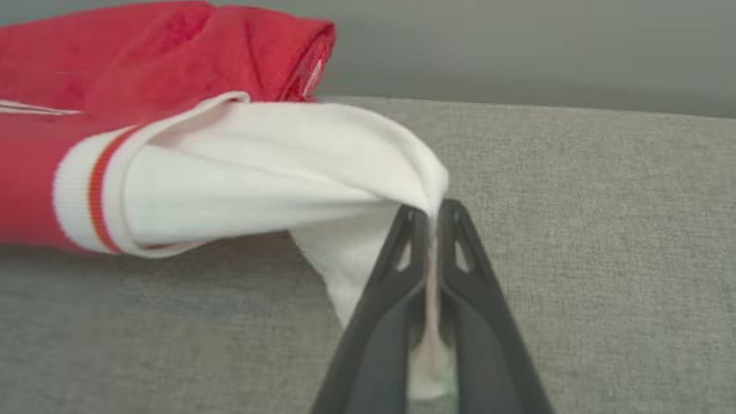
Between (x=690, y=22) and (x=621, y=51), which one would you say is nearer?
(x=690, y=22)

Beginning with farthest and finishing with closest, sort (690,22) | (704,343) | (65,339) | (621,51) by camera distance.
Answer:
(621,51) → (690,22) → (65,339) → (704,343)

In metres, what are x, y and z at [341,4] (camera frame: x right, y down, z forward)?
(-0.022, -0.168, 0.371)

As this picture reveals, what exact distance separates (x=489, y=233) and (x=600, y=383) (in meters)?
0.065

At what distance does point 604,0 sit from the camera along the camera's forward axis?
309mm

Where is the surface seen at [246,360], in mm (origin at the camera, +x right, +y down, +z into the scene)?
(-41, 52, 167)

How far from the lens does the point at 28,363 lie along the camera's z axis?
17.2 cm

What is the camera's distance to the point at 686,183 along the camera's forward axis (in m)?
0.189

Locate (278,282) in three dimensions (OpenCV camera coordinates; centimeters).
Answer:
(-3.3, 2.8, 18.0)

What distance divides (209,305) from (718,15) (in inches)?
14.83

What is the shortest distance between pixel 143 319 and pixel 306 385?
0.065 metres

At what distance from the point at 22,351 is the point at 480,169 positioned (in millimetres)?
186

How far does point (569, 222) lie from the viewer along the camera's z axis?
0.183 meters

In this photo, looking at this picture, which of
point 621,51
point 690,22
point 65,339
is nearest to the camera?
point 65,339

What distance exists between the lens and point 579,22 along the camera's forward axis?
0.330 meters

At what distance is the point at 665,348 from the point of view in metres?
0.155

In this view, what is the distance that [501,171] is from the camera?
20.0cm

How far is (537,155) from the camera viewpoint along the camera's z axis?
0.669 ft

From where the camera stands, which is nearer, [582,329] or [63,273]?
[582,329]

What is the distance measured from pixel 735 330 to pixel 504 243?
0.289ft

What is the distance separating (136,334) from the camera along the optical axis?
174 mm

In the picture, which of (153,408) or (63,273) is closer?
(153,408)

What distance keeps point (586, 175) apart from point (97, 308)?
0.203m
